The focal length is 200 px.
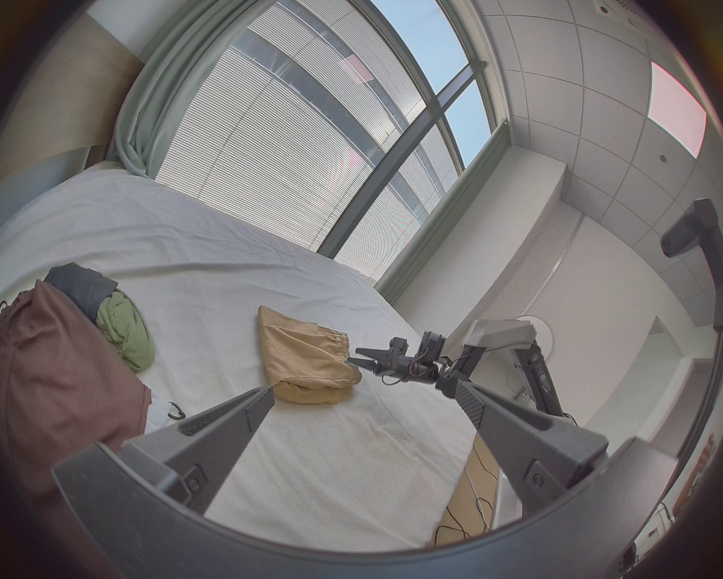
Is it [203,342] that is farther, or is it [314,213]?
[314,213]

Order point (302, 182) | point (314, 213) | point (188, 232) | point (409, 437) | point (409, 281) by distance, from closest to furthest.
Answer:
point (409, 437) → point (188, 232) → point (302, 182) → point (314, 213) → point (409, 281)

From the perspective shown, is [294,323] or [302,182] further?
[302,182]

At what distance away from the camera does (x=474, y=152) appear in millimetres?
1878

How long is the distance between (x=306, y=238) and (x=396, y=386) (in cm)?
126.2

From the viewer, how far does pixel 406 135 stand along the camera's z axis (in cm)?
134.0

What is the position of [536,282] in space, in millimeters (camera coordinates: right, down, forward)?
(2325, -98, 2027)

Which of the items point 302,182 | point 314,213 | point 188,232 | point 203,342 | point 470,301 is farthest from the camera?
point 470,301

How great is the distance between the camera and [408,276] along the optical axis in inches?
87.56

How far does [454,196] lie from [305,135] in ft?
5.301

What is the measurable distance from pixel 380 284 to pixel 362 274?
22.8 centimetres

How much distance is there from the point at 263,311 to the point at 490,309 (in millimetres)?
2712

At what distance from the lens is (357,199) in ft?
4.923

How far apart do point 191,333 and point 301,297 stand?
434 millimetres

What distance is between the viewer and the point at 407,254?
2.008 meters

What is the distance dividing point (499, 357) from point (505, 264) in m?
1.224

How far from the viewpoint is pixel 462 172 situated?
6.443ft

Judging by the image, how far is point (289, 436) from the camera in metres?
0.273

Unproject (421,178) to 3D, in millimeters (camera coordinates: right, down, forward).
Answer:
(589, -1071, 1684)

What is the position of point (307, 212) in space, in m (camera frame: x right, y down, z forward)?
(-0.385, -0.568, 1.348)

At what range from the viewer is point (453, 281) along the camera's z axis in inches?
80.76

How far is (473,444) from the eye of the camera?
542 millimetres
